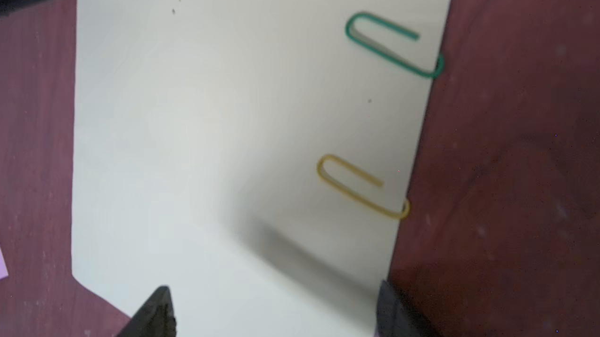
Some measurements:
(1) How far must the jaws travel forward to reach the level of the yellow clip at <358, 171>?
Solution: ~1.7 centimeters
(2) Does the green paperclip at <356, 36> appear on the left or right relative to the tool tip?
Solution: right
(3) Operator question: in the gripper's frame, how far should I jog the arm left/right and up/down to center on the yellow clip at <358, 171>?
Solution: right by 2.3 centimeters, up by 3.3 centimeters
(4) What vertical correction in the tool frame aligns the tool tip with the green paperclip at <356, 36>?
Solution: up by 6.8 centimeters
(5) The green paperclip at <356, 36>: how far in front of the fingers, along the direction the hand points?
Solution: ~3.0 centimeters
